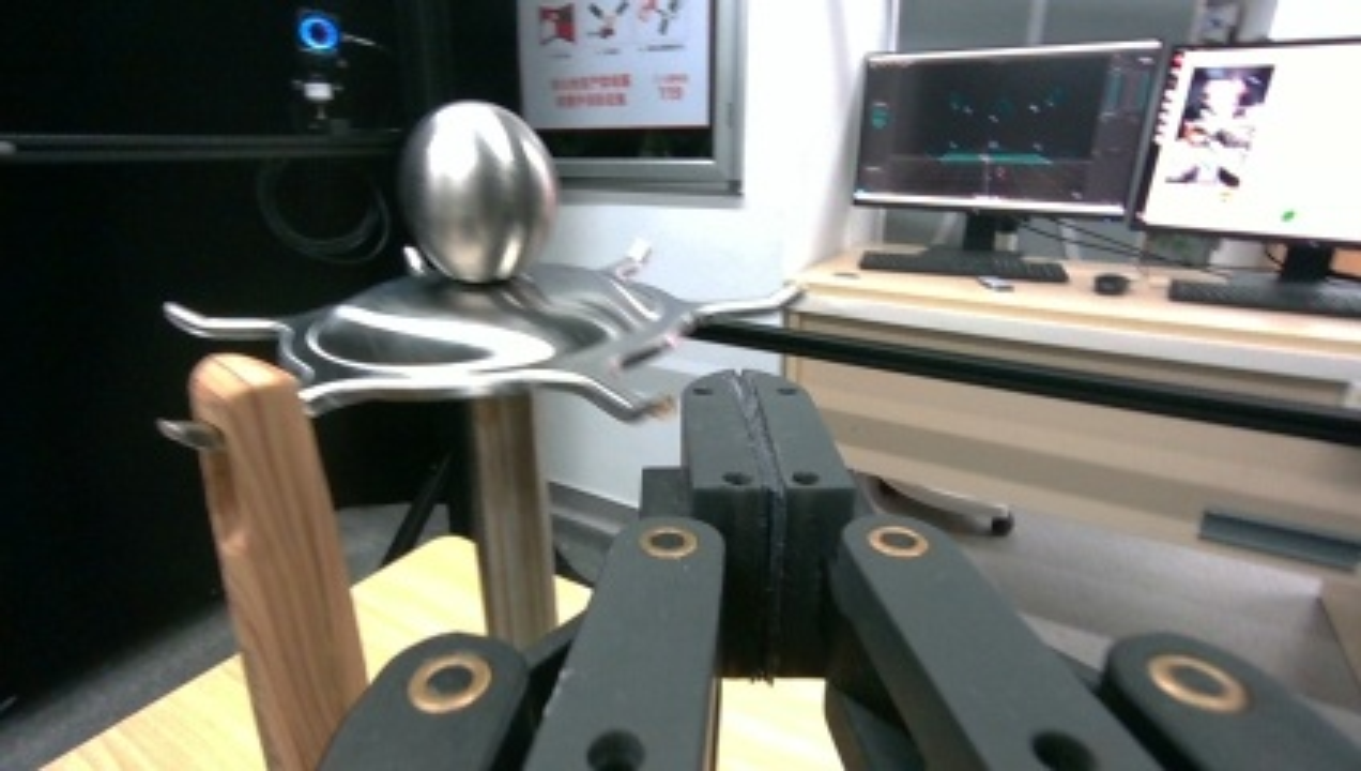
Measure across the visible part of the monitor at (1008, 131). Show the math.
Actual size: about 36.3 cm
Opposite edges: (1004, 50), (1013, 220)
Size in the image = sqrt((1013 - 1004)^2 + (220 - 50)^2) = 170 px
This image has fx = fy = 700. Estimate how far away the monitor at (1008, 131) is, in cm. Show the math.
Distance = focal length * actual size / size in the image = 700 * 36.3 / 170 = 149.5 cm
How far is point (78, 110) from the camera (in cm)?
108.9
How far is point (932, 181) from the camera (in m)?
1.651
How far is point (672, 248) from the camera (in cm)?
160.2
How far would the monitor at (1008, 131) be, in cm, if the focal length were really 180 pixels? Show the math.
Distance = focal length * actual size / size in the image = 180 * 36.3 / 170 = 38.4 cm
